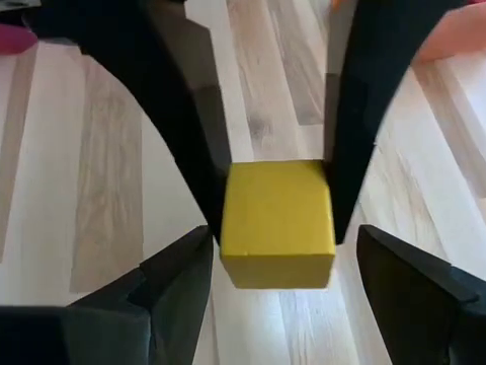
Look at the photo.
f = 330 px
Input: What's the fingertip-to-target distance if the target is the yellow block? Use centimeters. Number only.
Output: 2.6
